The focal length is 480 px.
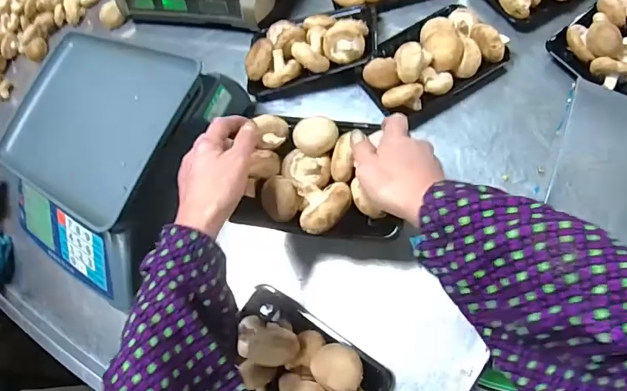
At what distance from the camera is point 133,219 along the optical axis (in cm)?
54.7

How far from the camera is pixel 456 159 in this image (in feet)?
1.886

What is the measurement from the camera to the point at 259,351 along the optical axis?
482mm

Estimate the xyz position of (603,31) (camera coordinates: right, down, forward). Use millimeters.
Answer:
(367, -217, 503)

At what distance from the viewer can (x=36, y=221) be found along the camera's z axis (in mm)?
650

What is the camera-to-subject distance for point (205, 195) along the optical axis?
41.2 centimetres

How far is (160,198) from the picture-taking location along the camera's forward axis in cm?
58.8

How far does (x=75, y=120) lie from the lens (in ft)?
1.972

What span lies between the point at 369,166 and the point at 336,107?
0.873ft

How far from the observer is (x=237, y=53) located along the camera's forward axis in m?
0.784

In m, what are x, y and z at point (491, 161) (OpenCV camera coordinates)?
(0.218, -0.043, 0.556)

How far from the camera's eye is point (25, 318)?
633 millimetres

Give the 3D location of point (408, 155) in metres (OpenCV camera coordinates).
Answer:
(0.080, -0.034, 0.394)
